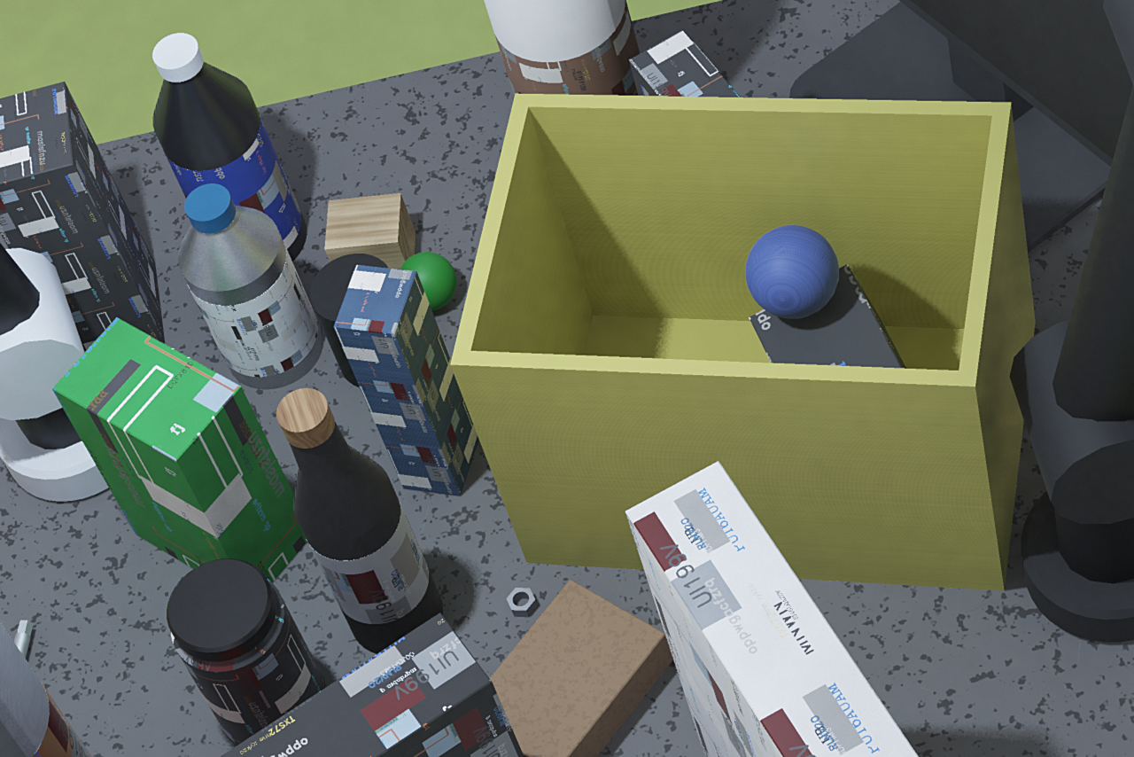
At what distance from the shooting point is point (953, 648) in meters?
1.823

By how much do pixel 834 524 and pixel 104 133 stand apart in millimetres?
1712

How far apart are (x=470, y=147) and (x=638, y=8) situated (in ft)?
3.984

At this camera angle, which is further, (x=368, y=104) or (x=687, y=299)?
(x=368, y=104)

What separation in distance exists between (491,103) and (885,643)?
0.528m

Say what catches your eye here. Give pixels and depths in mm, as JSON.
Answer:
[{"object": "ball", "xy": [792, 271], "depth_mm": 1816}]

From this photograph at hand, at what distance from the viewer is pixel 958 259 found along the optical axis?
188.9 centimetres

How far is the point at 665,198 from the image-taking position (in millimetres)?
1890

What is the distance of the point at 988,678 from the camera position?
1.808 m

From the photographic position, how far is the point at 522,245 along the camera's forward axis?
183.8 centimetres

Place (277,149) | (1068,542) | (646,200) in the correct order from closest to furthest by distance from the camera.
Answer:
(1068,542), (646,200), (277,149)

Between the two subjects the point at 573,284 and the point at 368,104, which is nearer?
the point at 573,284

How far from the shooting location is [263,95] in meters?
3.333

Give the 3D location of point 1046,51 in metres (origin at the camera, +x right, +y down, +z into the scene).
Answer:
(0.297, -0.202, 1.885)

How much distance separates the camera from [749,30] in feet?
6.996

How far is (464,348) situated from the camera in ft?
5.719

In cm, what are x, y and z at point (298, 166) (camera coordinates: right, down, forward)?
(-18.9, -14.9, 214.0)

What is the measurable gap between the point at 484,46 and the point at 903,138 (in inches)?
61.24
